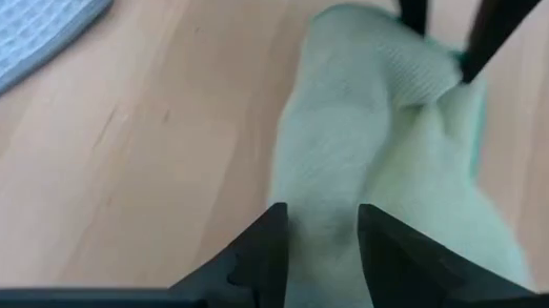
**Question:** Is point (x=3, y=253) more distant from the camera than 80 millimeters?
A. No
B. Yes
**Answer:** B. Yes

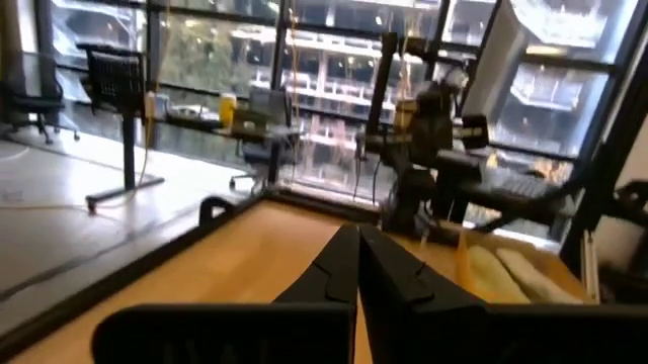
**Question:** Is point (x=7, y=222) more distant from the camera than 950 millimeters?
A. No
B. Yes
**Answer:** B. Yes

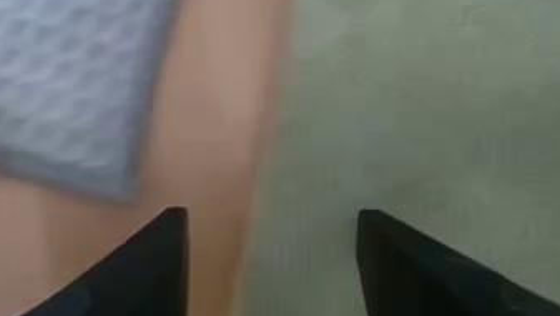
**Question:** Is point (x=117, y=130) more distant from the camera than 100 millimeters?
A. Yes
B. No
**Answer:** A. Yes

